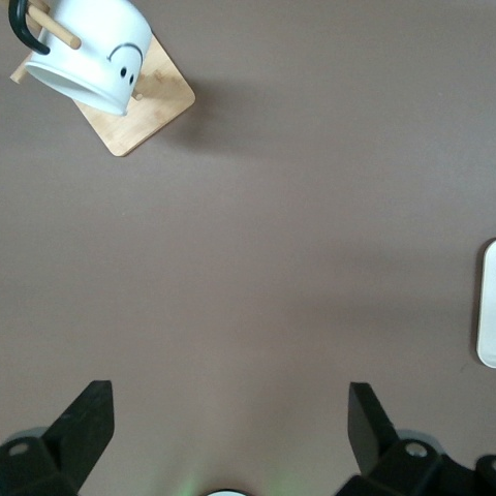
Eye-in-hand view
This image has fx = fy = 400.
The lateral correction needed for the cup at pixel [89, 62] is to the left.
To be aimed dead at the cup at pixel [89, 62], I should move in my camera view up.
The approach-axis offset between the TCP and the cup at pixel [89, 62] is 20.0 centimetres.
